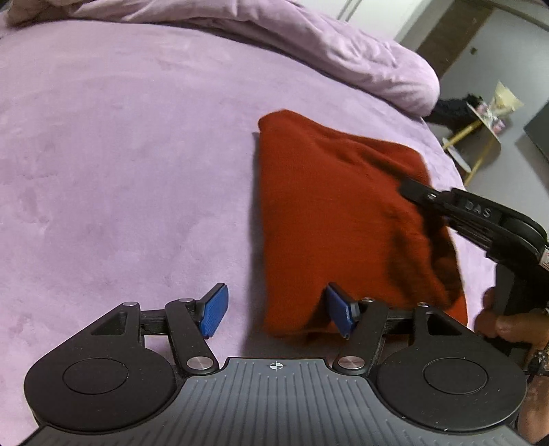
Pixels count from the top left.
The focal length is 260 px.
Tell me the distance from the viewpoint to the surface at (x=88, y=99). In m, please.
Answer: ~0.255 m
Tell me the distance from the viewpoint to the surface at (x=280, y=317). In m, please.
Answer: ~0.149 m
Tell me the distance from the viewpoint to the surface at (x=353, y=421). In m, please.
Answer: ~0.041 m
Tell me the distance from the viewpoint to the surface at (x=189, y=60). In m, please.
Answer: ~0.407 m
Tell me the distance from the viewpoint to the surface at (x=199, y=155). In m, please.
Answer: ~0.276 m
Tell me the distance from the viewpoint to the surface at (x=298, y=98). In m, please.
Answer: ~0.456 m
